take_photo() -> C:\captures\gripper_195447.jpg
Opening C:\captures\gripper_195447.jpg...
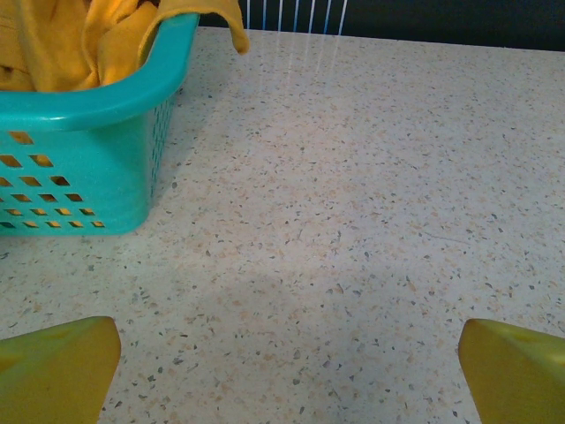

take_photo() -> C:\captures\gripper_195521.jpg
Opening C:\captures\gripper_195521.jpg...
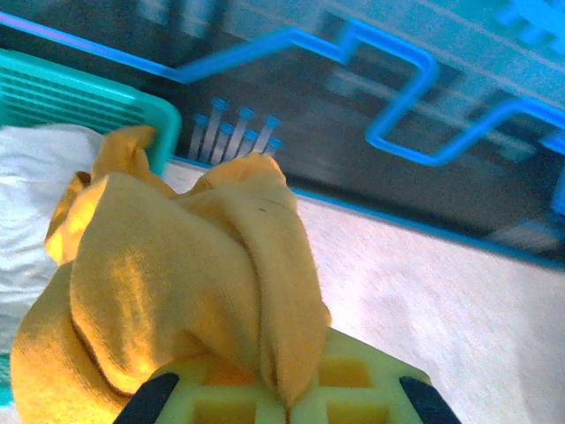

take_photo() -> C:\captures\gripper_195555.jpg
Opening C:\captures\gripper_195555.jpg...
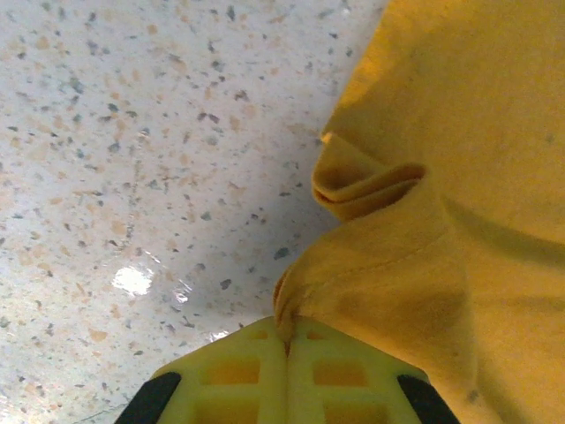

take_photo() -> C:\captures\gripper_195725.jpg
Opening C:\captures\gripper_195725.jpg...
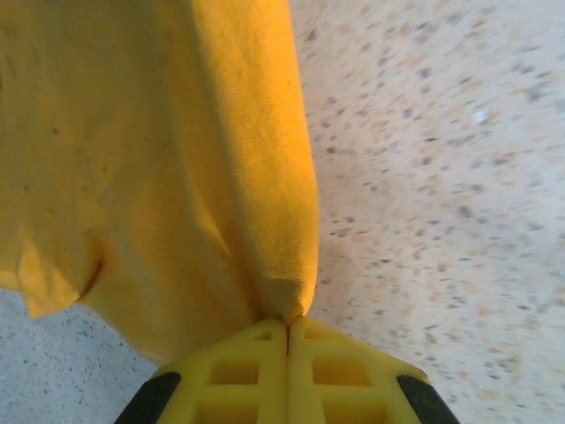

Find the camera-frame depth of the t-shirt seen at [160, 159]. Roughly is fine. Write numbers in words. Fifteen centimetres
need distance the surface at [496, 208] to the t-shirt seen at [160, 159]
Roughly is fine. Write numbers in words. Thirteen centimetres
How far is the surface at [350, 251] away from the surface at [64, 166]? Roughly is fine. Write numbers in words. Fifteen centimetres
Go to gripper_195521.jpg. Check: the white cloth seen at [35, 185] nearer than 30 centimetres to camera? No
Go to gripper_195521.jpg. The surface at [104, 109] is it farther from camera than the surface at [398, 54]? Yes
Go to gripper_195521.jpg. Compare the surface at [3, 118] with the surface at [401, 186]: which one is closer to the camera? The surface at [3, 118]
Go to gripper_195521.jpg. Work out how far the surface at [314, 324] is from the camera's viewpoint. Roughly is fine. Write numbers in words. Seven centimetres
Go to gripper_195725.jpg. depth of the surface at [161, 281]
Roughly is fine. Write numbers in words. Sixteen centimetres
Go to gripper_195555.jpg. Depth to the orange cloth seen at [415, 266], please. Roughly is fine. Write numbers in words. Nine centimetres
